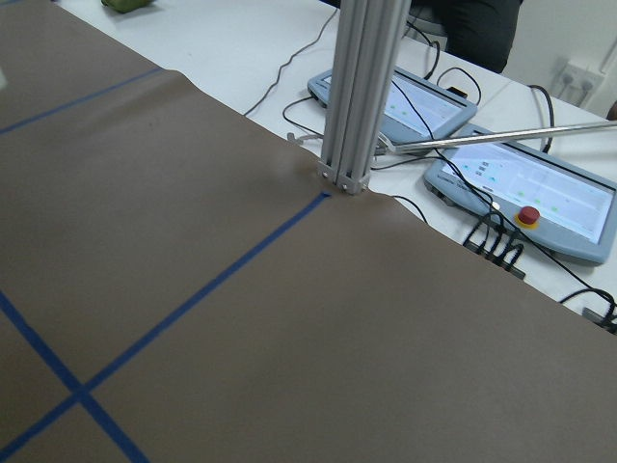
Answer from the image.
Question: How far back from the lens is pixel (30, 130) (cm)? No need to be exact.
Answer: 62 cm.

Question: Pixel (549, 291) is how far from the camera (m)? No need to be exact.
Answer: 0.63 m.

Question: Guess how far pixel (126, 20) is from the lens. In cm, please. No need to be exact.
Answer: 111 cm.

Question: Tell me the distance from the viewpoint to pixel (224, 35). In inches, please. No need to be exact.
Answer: 43 in.

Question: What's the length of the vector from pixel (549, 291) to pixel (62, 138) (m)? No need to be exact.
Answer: 0.72 m.

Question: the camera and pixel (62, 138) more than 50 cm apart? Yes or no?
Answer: Yes.

